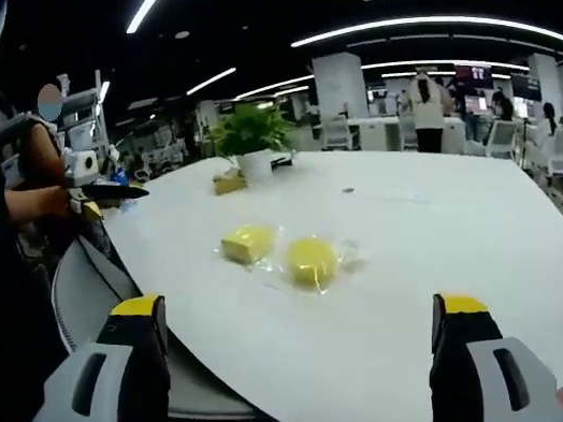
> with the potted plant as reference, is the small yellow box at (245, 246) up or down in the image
Down.
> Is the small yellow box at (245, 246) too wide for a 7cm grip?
Yep.
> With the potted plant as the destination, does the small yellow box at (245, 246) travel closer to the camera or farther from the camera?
Farther.
